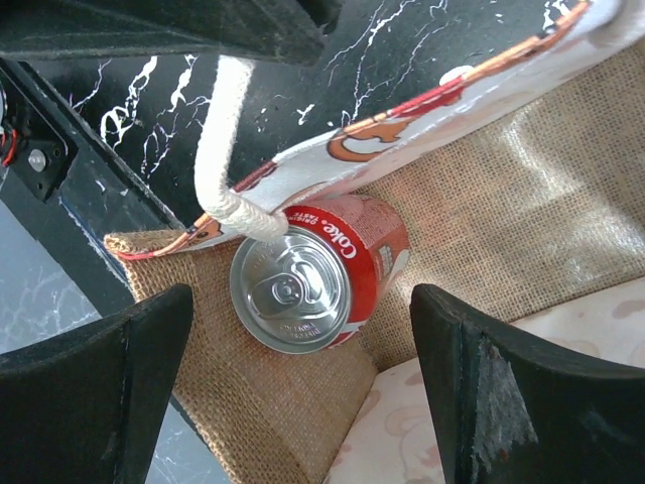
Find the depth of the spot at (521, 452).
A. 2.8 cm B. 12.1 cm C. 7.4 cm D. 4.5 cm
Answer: C. 7.4 cm
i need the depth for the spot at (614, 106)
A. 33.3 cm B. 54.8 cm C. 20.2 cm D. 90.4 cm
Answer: C. 20.2 cm
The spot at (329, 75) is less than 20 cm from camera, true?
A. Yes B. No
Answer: B. No
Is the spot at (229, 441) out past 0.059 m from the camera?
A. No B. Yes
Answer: B. Yes
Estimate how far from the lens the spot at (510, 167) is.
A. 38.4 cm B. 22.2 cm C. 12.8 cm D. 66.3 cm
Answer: B. 22.2 cm
